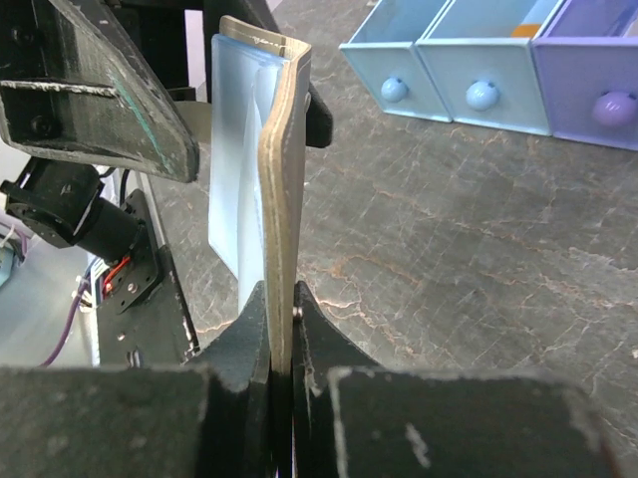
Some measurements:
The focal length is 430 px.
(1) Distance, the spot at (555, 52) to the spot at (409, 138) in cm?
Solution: 13.9 centimetres.
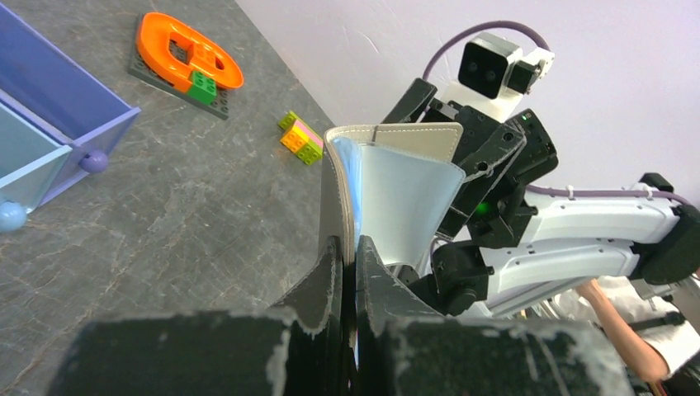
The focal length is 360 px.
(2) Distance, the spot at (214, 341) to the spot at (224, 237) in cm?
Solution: 37.6 centimetres.
